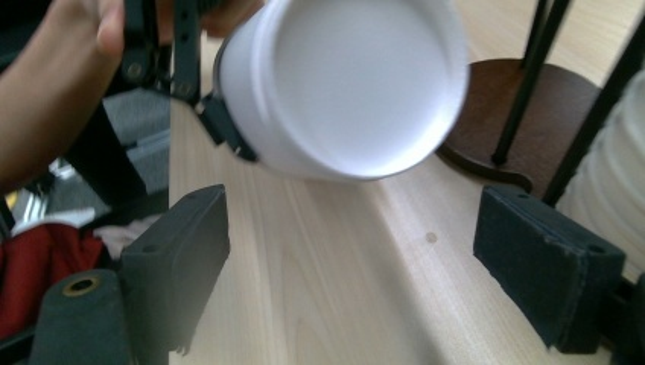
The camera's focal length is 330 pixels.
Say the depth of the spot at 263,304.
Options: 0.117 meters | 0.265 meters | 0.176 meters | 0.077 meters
0.176 meters
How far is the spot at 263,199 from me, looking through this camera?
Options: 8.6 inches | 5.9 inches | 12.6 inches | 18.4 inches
8.6 inches
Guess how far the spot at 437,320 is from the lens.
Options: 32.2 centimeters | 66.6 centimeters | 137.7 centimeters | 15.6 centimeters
15.6 centimeters
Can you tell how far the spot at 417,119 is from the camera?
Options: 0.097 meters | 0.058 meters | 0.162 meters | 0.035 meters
0.097 meters
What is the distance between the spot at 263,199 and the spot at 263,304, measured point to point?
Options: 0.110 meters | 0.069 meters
0.069 meters
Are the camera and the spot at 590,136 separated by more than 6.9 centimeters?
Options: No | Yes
Yes
